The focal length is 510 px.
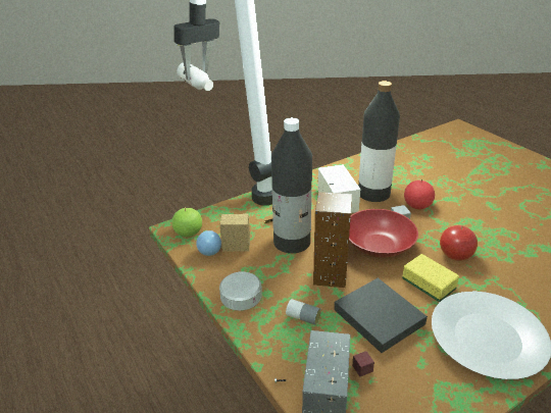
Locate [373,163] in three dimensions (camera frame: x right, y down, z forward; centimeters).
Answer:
(24.9, -10.8, 127.0)

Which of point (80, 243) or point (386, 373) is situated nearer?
point (386, 373)

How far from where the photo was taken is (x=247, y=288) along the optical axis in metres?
1.023

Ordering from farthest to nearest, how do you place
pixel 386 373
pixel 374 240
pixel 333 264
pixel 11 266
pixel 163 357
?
pixel 11 266 > pixel 163 357 > pixel 374 240 > pixel 333 264 > pixel 386 373

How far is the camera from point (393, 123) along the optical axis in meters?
1.211

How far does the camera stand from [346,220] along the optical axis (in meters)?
0.969

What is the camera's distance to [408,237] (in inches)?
45.97

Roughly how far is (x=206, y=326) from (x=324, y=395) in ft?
4.075

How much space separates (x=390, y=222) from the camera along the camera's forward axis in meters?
1.216

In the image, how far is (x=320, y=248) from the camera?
1016 millimetres

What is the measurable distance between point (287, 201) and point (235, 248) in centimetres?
18.0

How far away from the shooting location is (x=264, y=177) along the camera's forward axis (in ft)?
4.216

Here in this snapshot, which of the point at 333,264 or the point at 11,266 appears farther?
the point at 11,266

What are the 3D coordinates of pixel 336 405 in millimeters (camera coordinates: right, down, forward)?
(93, 303, 773)

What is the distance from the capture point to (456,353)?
89.9cm

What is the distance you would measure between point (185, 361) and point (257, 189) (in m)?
0.816

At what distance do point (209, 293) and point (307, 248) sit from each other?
0.838 ft
